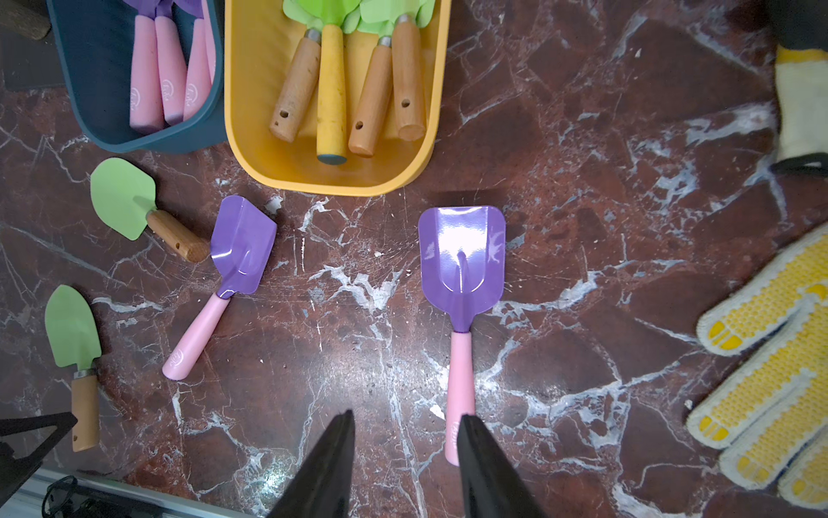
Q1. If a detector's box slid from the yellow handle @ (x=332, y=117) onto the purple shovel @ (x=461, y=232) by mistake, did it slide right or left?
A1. right

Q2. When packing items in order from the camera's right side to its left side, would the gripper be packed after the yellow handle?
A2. no

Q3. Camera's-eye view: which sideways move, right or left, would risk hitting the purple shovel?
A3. right

